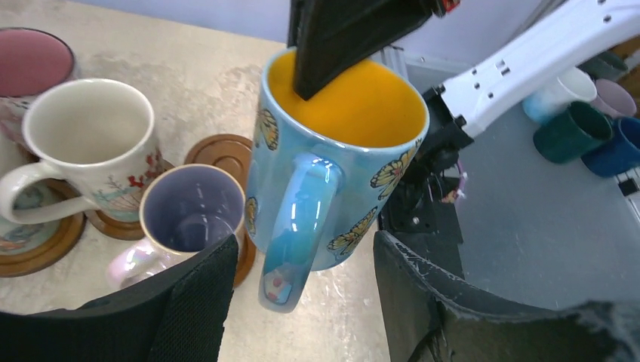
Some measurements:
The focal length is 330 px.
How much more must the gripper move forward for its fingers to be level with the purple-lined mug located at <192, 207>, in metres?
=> 0.139 metres or so.
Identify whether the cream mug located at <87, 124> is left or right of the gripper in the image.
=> left
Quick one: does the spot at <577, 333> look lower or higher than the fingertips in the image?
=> The spot at <577, 333> is lower in the image.
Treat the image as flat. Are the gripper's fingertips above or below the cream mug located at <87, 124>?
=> In the image, the gripper's fingertips are below the cream mug located at <87, 124>.
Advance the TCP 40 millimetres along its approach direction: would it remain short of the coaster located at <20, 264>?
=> Yes.
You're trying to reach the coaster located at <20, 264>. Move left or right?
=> Left!
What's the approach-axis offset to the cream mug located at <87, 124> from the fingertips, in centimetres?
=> About 17.1 centimetres.
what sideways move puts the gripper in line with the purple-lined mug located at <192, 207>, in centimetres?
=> Something like 13.8 centimetres left.
